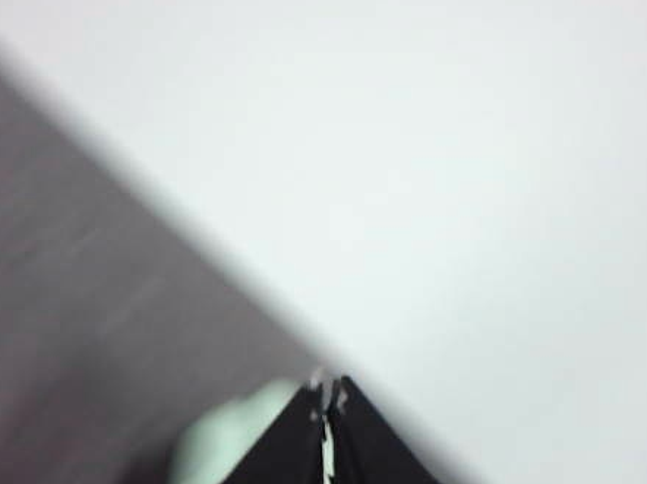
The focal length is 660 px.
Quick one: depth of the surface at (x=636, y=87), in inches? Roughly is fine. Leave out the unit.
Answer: 29
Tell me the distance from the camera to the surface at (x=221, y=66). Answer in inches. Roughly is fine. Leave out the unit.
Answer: 27
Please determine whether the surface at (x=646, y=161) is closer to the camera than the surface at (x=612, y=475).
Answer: Yes
